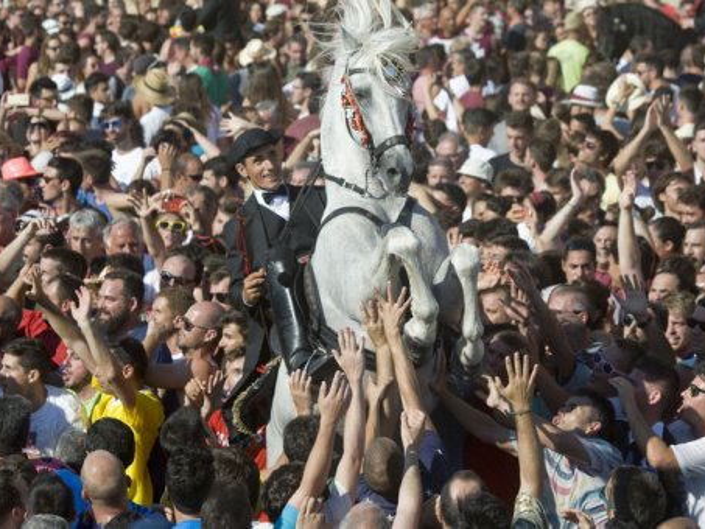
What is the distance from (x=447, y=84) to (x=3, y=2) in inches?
533

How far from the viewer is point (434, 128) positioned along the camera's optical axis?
3275 cm

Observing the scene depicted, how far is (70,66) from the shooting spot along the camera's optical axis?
1539 inches

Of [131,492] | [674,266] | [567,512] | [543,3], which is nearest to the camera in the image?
[567,512]

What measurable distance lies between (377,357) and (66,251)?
6592 mm

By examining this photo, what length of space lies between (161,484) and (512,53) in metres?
23.3

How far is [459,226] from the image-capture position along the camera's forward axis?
24.0 m

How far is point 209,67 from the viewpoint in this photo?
1513 inches

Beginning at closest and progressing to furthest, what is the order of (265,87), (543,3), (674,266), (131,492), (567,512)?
(567,512) < (131,492) < (674,266) < (265,87) < (543,3)

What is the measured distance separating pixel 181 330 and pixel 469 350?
15.1 ft

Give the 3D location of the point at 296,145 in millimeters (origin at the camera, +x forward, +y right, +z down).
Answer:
(30239, -413, -877)

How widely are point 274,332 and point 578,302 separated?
324 cm

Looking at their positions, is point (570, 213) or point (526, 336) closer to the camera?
point (526, 336)

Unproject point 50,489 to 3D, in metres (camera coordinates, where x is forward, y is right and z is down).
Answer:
(14.65, -1.08, 0.80)

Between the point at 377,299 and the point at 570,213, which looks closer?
the point at 377,299

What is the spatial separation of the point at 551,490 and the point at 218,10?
28.4m

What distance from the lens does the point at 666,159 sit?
29920 millimetres

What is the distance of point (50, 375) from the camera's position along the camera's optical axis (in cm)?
2029

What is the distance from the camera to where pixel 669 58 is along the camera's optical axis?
1473 inches

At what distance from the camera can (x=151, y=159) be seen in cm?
3101

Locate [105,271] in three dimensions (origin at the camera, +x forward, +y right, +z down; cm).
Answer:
(2282, -138, 4)

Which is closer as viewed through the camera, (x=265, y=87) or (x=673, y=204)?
(x=673, y=204)

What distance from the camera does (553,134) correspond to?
3138 centimetres
